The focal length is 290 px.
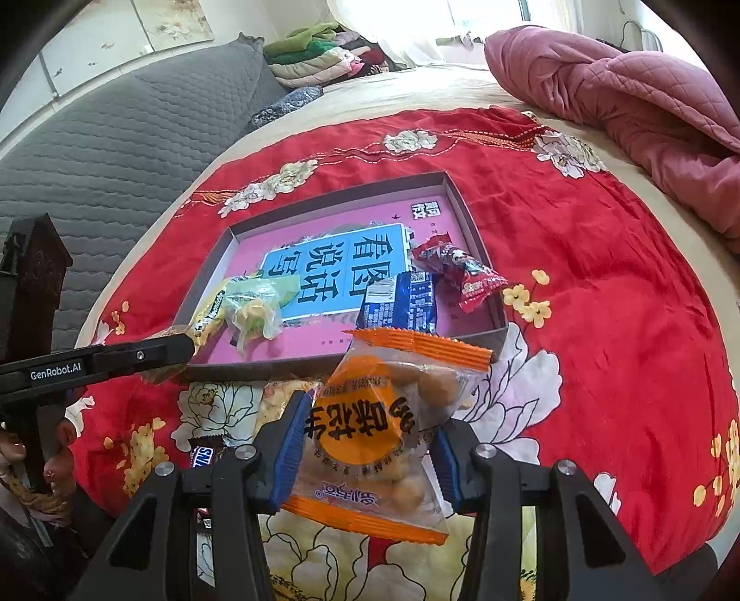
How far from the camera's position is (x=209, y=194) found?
1.739ft

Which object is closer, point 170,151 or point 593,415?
point 593,415

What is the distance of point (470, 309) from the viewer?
0.159 metres

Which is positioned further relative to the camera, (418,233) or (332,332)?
(418,233)

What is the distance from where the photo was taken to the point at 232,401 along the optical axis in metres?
0.210

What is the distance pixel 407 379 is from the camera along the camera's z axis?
0.293 ft

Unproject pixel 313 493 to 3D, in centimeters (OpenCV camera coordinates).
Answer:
(-2.0, 6.5, 9.3)

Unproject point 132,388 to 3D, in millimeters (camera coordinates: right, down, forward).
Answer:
(-271, 75, 239)

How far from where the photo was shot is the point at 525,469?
6.5 cm

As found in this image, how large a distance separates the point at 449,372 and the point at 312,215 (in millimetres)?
310

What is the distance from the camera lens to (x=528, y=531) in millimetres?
104

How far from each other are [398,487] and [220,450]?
0.545 feet

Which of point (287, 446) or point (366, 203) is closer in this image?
point (287, 446)

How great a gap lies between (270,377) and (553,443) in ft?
0.650

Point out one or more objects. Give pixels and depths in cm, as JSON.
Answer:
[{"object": "orange peanut bag", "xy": [384, 430], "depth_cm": 8.5}, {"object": "tray", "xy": [259, 368], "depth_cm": 19.5}]

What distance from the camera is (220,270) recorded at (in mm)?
329

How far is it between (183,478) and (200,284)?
0.957ft

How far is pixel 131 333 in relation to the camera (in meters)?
0.335
